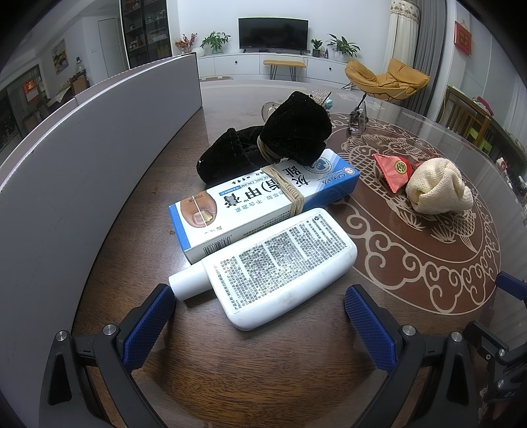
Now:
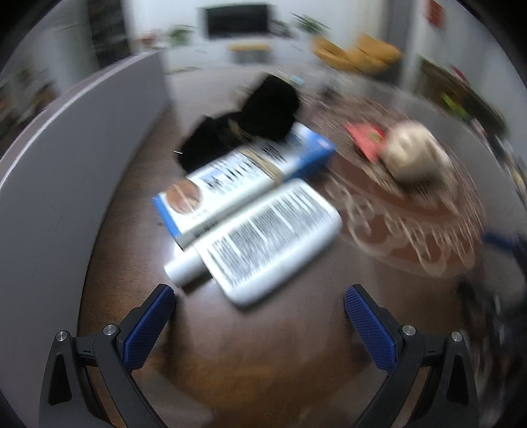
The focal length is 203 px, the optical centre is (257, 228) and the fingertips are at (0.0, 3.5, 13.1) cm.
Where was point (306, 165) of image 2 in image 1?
[328, 191]
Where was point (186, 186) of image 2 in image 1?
[203, 199]
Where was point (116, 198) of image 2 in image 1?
[132, 199]
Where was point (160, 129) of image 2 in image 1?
[185, 136]
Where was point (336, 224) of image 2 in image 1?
[350, 254]
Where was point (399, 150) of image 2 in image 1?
[423, 182]
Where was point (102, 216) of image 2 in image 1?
[115, 216]
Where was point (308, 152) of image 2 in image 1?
[331, 177]
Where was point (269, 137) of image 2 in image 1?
[294, 158]
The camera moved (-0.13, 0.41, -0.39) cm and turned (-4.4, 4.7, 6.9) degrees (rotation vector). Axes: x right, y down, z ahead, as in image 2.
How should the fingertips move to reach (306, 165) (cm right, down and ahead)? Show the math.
Same point in image 1: (328, 191)
Lens distortion: small
Corrected for the turn = (328, 191) rotated by (4.4, -4.7, -6.9) degrees = (305, 168)
Parallax in y = 168 - 165 = 3 px, too small to triangulate
Depth ≈ 15.1 cm
Right of the camera ≈ 3.8 cm
Down from the camera ≈ -4.9 cm
Offset = (right, down, depth) - fingertips = (3.8, -4.9, 15.1) - (0.0, 3.5, 13.1) = (3.8, -8.4, 2.0) cm
Between the fingers? no
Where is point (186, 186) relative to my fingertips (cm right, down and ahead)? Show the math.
Same point in image 1: (203, 199)
Lens distortion: small
Corrected for the turn = (203, 199) rotated by (4.4, -4.7, -6.9) degrees = (180, 190)
Parallax in x = 180 - 186 = -6 px, too small to triangulate
Depth ≈ 13.6 cm
Right of the camera ≈ -5.0 cm
Down from the camera ≈ -2.9 cm
Offset = (right, down, depth) - fingertips = (-5.0, -2.9, 13.6) - (0.0, 3.5, 13.1) = (-5.0, -6.4, 0.5) cm
Between the fingers? no
